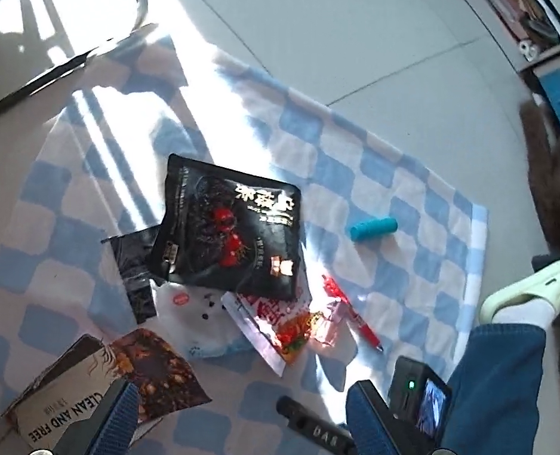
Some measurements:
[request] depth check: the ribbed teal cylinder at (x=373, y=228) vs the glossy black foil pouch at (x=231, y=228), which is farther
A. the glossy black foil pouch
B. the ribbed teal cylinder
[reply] B. the ribbed teal cylinder
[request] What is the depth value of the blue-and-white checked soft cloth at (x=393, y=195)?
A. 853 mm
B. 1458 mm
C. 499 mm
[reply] C. 499 mm
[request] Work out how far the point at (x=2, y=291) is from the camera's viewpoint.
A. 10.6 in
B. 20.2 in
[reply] A. 10.6 in
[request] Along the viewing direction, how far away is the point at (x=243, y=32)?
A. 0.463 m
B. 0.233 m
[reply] A. 0.463 m
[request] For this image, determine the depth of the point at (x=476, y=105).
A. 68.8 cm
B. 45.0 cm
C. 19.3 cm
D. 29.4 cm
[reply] A. 68.8 cm
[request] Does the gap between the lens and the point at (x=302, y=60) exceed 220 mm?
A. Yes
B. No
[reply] A. Yes
